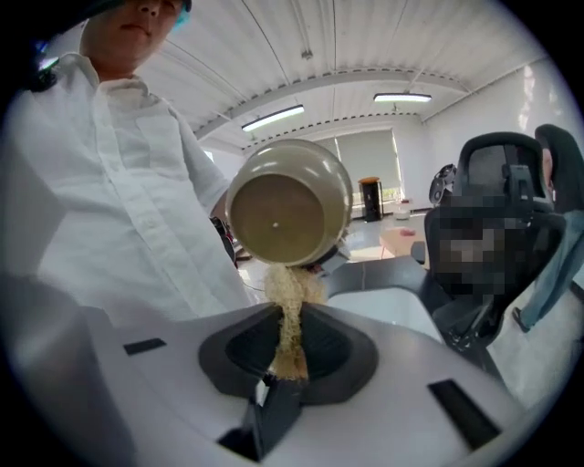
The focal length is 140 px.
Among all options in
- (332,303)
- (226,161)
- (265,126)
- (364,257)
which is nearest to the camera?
(332,303)

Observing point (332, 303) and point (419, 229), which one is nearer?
point (332, 303)

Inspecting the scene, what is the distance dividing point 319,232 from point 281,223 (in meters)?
0.026

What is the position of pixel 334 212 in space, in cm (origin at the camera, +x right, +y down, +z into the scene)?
(2.6, -1.4, 8.6)

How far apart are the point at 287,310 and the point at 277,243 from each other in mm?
51

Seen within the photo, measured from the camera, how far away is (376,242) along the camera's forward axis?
2.376 m

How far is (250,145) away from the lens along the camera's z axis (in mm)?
3660

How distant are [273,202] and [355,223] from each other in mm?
3876

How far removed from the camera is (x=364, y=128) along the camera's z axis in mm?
2929

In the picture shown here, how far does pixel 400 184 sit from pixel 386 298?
4271mm

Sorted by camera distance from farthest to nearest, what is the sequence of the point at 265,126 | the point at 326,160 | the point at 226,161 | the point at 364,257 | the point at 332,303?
the point at 226,161
the point at 265,126
the point at 364,257
the point at 332,303
the point at 326,160

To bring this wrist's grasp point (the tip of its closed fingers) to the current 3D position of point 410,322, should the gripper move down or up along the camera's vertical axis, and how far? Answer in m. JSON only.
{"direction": "down", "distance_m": 0.193}

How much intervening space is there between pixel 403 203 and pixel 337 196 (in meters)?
4.002

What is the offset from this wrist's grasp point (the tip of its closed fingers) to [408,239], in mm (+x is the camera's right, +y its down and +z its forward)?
(1236, 2, 1124)

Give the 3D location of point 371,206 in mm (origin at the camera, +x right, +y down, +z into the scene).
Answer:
(2032, -725, 3281)

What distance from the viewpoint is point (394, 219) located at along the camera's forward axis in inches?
121.59

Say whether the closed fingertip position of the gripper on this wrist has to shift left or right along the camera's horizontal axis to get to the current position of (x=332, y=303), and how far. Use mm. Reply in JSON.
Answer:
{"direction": "right", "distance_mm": 132}

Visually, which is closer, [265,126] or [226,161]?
[265,126]

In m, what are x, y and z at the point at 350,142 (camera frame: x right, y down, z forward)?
(1.574, -2.539, 3.243)

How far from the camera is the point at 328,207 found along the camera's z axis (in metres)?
0.083

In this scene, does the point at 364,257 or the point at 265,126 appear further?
the point at 265,126

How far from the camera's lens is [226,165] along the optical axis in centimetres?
328.6

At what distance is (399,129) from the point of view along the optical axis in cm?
266.0

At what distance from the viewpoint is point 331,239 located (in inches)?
3.66

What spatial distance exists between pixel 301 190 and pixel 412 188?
15.193 ft

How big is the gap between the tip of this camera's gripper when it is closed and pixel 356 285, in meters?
0.448

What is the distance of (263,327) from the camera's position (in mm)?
77
